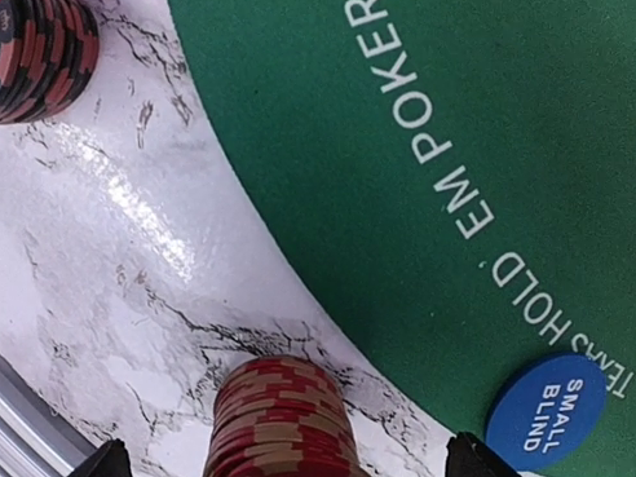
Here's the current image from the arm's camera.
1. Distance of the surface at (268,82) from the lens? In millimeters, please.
Around 108 mm.
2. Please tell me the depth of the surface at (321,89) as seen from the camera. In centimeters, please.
Around 10.9 cm.
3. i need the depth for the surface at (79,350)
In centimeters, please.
Around 12.7 cm.
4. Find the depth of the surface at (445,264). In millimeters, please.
Around 121 mm.
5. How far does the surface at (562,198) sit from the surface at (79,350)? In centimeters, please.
Around 15.7 cm.
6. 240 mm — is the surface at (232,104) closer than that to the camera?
Yep.
